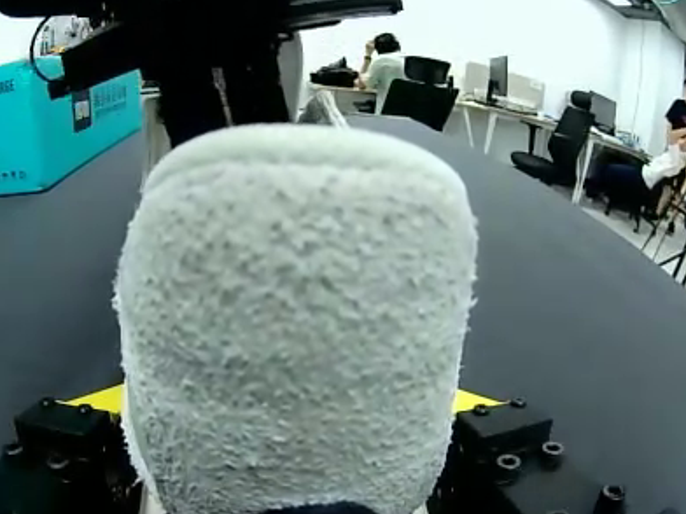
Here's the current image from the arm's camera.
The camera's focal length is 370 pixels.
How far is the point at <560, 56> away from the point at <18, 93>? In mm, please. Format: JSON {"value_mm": 4552}
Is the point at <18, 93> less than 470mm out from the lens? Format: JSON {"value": true}
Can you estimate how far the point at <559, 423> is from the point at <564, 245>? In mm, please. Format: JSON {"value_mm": 240}
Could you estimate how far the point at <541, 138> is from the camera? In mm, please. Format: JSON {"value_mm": 3185}
